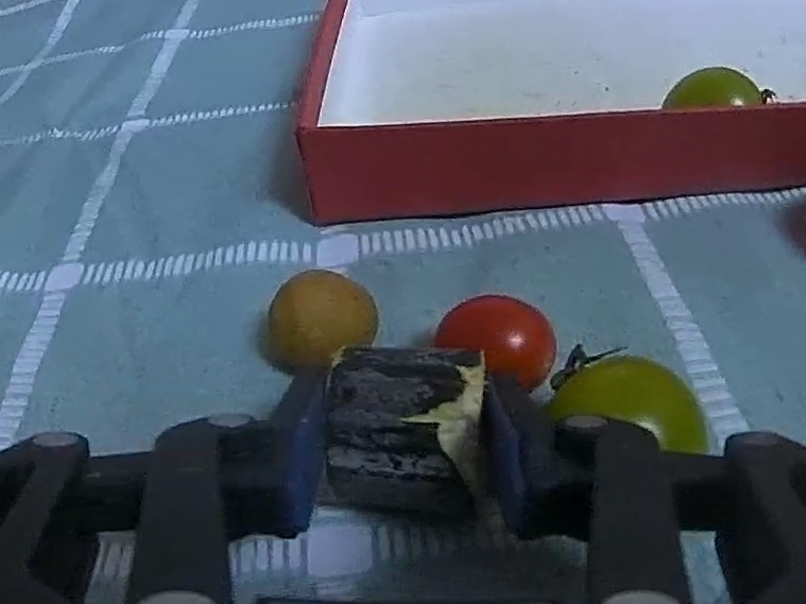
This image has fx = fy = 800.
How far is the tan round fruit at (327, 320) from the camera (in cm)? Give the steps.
Physical size ≈ 2.7 cm
Endpoints: (266, 320), (378, 320)
Size in the image = 378 - 266 = 112 px
Depth = focal length * physical size / size in the image = 800 * 2.7 / 112 = 19.3 cm
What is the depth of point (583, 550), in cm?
14.2
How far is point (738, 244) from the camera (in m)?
0.220
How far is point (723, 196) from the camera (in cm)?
24.0
